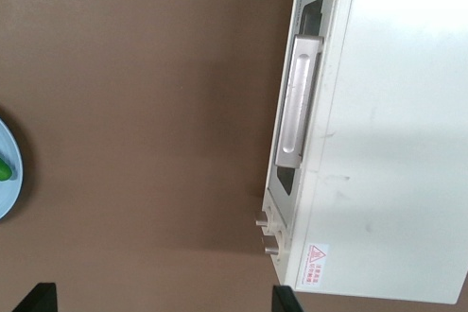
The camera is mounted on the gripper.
### Between saying the oven at <398, 122> is on the photo's right and saying it is on the photo's left, which is accurate, the first or the second? Answer in JSON.
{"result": "the first"}

### Trimming the picture from its left side, which would disappear sooner: the oven at <398, 122> or the handle at <296, 113>? Answer in JSON.
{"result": "the handle"}

